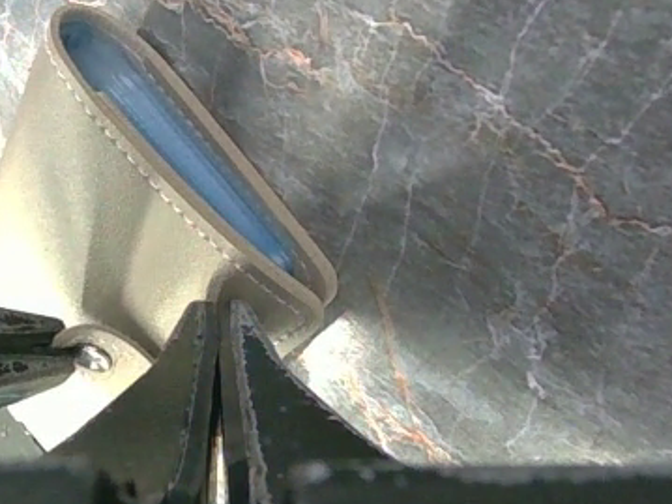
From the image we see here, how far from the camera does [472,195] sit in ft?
0.40

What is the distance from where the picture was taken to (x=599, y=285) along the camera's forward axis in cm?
11.5

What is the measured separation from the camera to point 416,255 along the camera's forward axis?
13.3cm

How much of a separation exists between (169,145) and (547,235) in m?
0.07

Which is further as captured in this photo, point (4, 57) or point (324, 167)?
point (4, 57)

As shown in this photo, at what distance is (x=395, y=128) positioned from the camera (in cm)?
12.7

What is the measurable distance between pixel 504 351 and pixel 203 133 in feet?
0.21

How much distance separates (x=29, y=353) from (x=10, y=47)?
82mm

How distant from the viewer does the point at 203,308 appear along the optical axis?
137 millimetres

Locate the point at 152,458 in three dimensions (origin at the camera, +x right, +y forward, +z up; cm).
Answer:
(-1.8, 7.7, -2.0)

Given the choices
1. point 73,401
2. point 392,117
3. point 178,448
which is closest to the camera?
point 178,448

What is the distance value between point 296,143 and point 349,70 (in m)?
0.02

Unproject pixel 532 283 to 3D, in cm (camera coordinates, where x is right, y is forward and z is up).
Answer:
(2.8, 12.2, -0.4)

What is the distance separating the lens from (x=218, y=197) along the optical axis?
5.67 inches

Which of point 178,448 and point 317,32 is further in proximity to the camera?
point 317,32

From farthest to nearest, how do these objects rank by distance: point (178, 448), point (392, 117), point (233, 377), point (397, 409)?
point (397, 409), point (392, 117), point (233, 377), point (178, 448)

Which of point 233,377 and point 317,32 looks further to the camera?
point 317,32

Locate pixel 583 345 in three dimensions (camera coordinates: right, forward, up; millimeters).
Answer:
(34, 120, -13)

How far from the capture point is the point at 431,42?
118 mm

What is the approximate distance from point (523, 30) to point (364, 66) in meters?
0.03

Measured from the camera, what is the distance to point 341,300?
147 mm

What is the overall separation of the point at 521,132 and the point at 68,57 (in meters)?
0.08

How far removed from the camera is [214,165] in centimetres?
14.6
